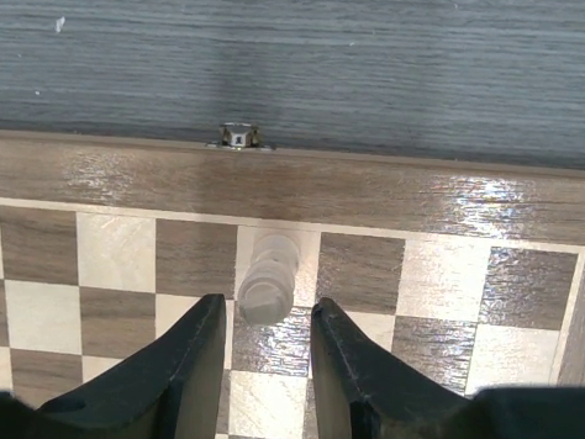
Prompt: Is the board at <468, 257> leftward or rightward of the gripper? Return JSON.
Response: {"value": "right"}

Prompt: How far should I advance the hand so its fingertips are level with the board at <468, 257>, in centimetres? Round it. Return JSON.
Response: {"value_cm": 4}

